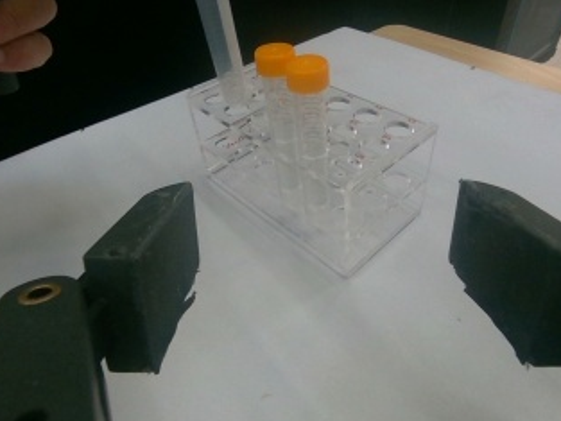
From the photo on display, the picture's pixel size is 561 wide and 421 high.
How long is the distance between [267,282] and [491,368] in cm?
13.1

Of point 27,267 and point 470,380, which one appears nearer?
point 470,380

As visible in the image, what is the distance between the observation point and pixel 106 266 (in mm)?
70

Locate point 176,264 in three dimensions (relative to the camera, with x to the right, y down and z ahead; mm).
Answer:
(-23, 12, 88)

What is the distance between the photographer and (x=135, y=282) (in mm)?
71

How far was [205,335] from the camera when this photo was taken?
22.3 centimetres

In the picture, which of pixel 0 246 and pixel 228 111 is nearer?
pixel 228 111

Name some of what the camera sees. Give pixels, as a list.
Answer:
- clear acrylic tube rack (321, 167)

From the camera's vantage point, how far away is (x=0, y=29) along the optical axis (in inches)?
7.23

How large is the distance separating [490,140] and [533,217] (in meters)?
0.284

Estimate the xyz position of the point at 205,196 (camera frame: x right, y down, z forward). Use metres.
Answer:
(-0.059, -0.011, 0.310)

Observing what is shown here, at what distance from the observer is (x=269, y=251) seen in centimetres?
26.3

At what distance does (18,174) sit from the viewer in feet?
1.164

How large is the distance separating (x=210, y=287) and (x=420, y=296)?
128mm

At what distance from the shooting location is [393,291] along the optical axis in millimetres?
231

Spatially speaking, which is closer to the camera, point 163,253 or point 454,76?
point 163,253

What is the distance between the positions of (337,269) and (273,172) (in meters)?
0.081

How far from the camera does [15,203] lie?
1.070 feet
